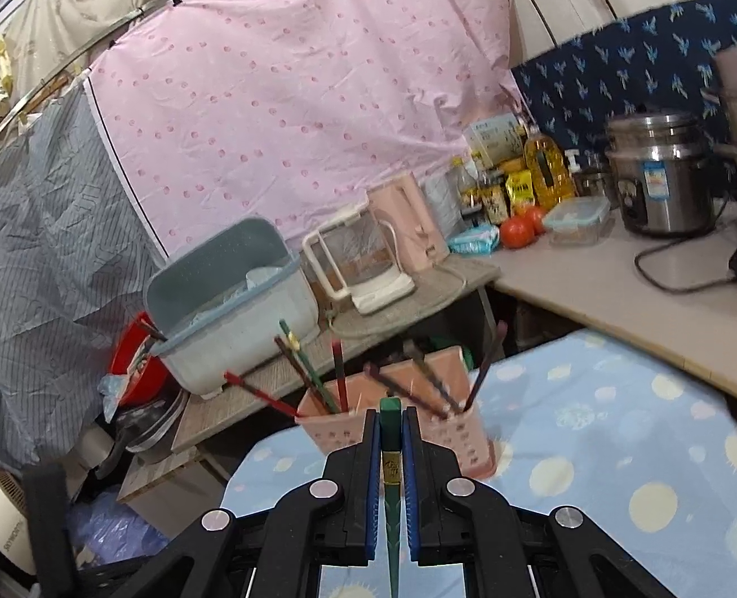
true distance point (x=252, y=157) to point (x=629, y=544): 1065 mm.
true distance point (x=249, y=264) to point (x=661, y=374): 912 mm.
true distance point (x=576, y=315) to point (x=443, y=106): 848 mm.
